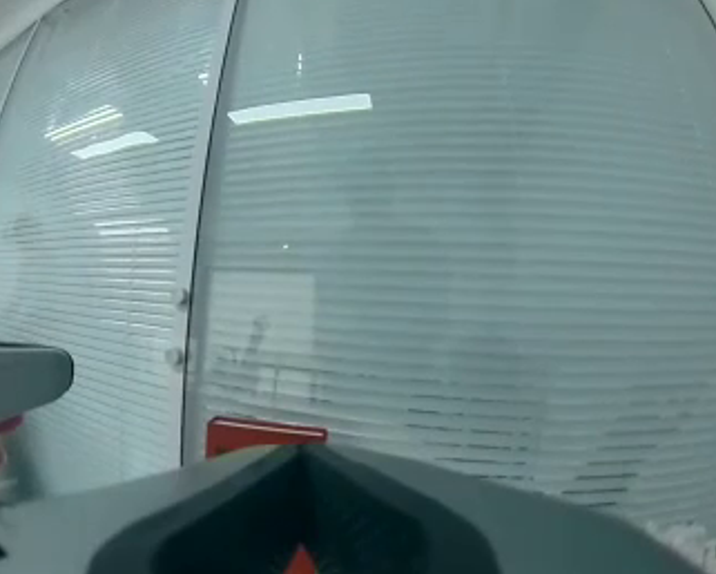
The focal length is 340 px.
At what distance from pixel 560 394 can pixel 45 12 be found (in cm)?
205.9

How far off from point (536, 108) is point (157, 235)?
27.25 inches

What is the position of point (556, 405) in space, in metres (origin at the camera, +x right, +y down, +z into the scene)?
(0.279, 0.163, 0.435)

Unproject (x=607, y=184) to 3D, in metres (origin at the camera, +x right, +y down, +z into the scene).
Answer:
(0.380, -0.149, 0.450)

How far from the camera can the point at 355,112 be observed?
0.522 m

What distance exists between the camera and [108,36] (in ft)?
2.201

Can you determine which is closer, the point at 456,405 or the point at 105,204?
the point at 456,405

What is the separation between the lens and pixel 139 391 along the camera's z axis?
533 mm

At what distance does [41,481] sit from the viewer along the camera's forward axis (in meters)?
0.569

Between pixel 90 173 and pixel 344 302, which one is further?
pixel 90 173

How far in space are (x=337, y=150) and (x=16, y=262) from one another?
3.013 feet

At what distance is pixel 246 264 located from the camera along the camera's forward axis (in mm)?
523

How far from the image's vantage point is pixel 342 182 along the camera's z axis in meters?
0.513

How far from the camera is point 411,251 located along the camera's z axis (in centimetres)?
48.6

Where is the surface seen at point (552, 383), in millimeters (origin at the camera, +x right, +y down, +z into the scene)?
(271, 131, 439)

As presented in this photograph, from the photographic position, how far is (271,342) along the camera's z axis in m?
0.504

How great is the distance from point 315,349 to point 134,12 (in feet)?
3.472

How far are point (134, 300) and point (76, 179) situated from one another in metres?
0.389

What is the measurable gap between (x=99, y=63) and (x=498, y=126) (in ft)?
3.335

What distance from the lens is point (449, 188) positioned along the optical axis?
1.596 feet

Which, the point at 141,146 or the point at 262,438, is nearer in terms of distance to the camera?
the point at 262,438
